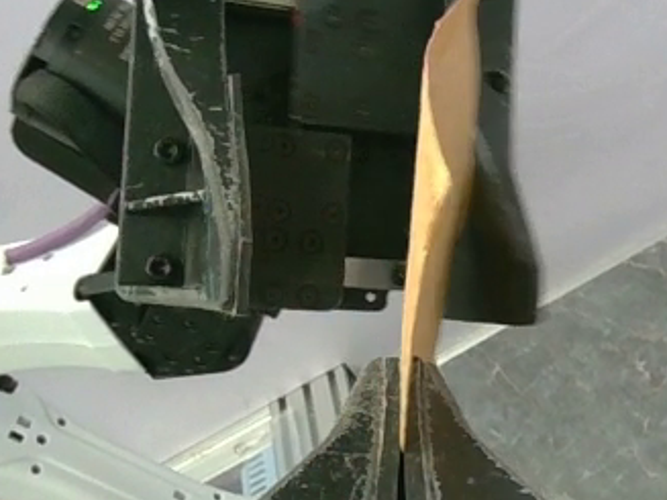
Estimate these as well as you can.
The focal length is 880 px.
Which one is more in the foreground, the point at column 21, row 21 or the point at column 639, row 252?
the point at column 21, row 21
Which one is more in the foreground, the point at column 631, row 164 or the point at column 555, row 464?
the point at column 555, row 464
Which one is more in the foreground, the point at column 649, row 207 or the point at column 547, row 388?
the point at column 547, row 388
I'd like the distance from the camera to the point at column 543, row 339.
0.792 m
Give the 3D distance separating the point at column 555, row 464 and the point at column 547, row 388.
0.081 m
